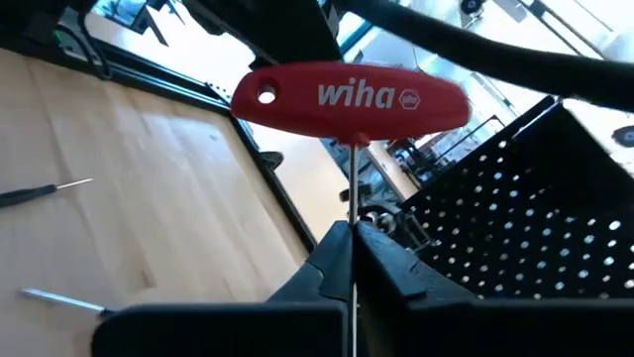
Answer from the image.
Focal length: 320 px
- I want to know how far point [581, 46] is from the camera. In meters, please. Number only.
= 3.430
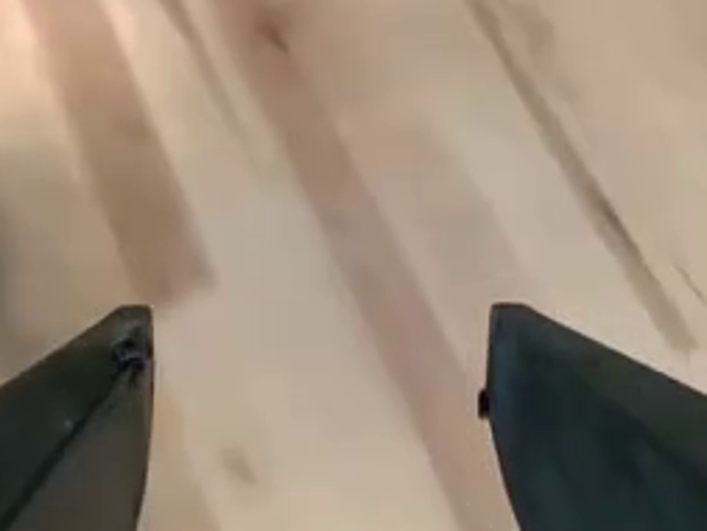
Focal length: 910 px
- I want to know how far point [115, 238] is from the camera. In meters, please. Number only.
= 0.462
